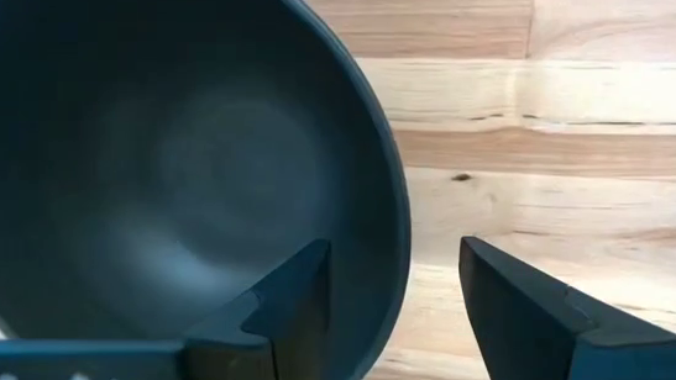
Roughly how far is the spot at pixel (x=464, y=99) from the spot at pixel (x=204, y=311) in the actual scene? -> ~141 millimetres
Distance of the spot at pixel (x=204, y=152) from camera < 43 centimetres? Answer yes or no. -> Yes.
